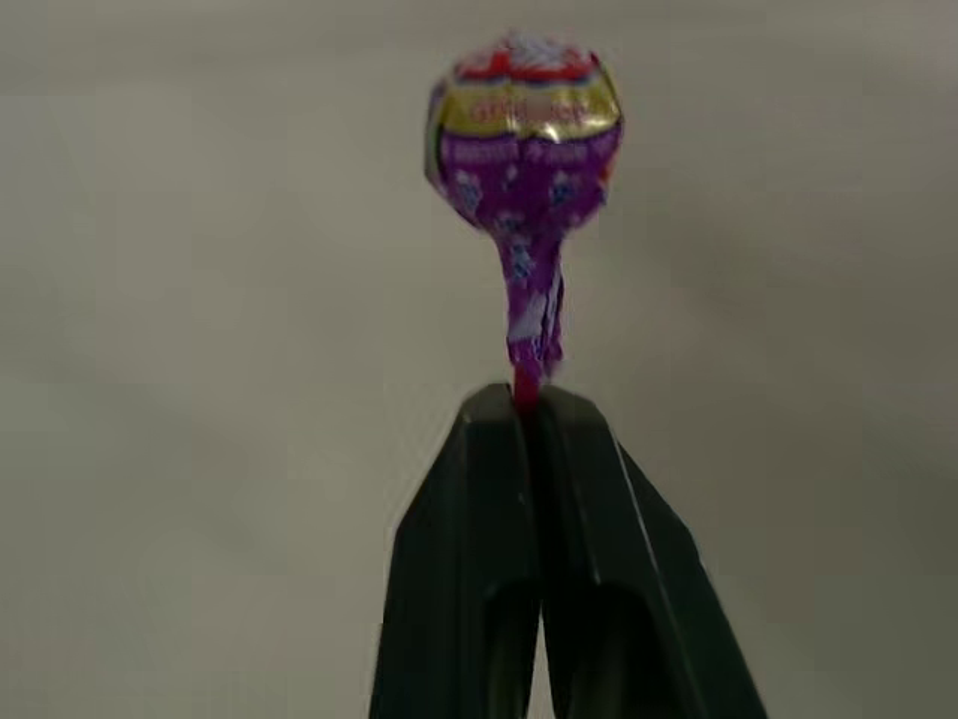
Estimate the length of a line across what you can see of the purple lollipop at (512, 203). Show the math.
Real size ~ 2.5 cm
Edges: (428, 181), (584, 223)
Size in pixels = sqrt((584 - 428)**2 + (223 - 181)**2) = 162 px
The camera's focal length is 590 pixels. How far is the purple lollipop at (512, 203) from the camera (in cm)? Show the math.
Depth = focal length * real size / size in pixels = 590 * 2.5 / 162 = 9.1 cm
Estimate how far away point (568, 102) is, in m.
0.084
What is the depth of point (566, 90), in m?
0.085
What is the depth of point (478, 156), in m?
0.085
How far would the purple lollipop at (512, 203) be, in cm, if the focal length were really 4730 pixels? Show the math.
Depth = focal length * real size / size in pixels = 4730 * 2.5 / 162 = 73.0 cm
